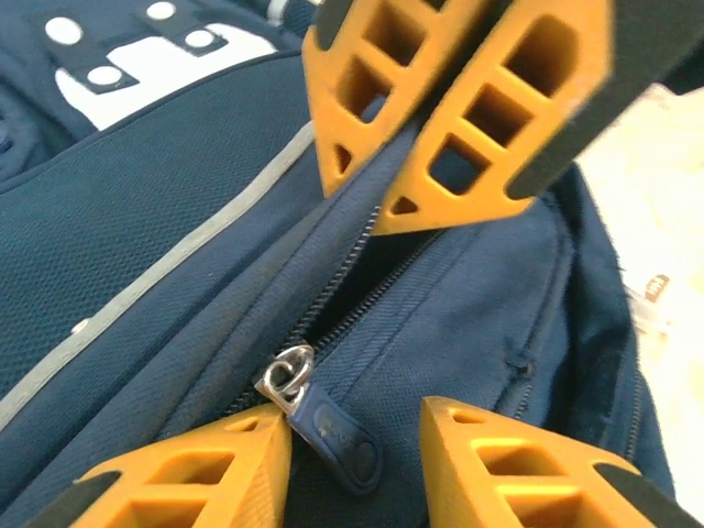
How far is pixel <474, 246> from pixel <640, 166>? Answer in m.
Measured point to point, pixel <474, 246> and pixel <640, 166> are 0.269 m apart.
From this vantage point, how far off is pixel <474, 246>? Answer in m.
The range from the camera to pixel <474, 246> is 0.136 m.
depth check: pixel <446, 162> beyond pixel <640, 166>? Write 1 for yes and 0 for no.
0
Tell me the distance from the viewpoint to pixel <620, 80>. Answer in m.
The z-distance from the camera to pixel <620, 80> is 0.068 m.
